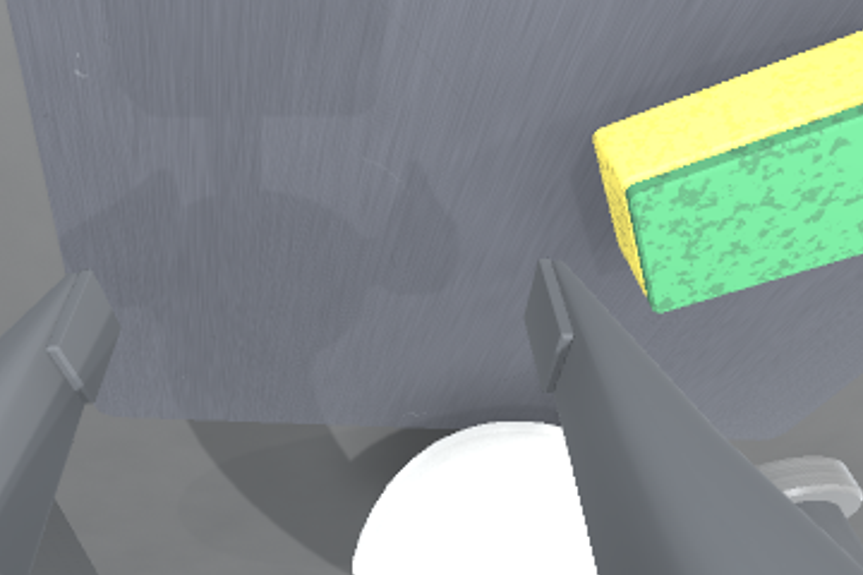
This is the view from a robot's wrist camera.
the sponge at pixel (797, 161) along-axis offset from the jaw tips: 2.3 in
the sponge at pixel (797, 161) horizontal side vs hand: right
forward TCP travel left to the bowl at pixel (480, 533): 2.6 in
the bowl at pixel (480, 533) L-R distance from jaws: 3.1 in right
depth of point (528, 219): 8.7 in
